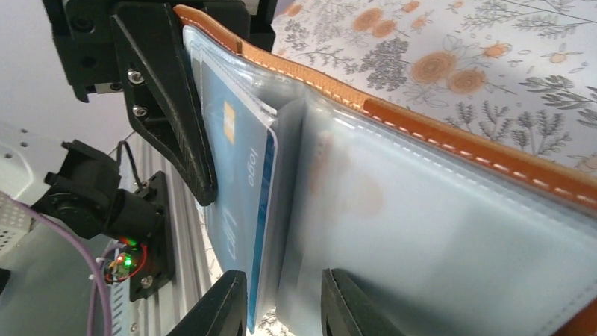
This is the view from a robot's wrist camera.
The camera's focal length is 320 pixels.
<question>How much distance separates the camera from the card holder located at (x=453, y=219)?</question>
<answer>approx. 2.5 inches</answer>
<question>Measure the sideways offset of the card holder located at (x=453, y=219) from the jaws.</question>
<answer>right 1.3 inches</answer>
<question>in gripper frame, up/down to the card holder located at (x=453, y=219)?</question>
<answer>up 1.4 inches</answer>
